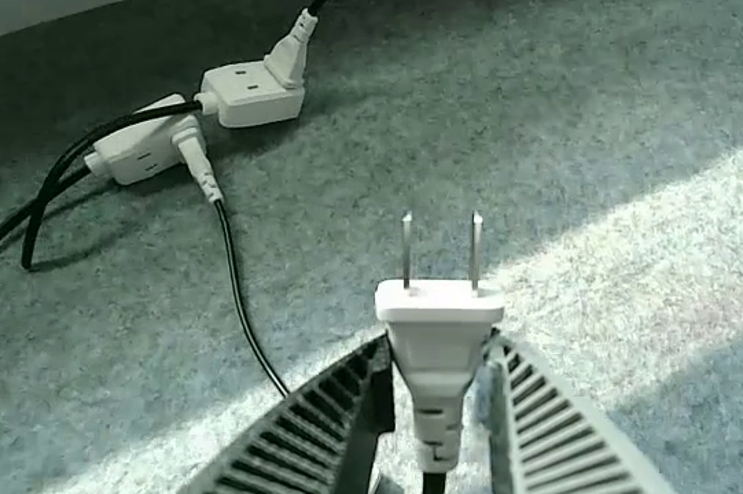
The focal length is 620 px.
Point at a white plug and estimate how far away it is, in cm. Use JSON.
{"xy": [437, 334], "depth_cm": 11.9}
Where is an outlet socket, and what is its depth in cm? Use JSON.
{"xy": [252, 93], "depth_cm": 32.5}
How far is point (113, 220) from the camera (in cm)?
31.6
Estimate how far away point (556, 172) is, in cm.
35.4
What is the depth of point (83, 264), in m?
0.303
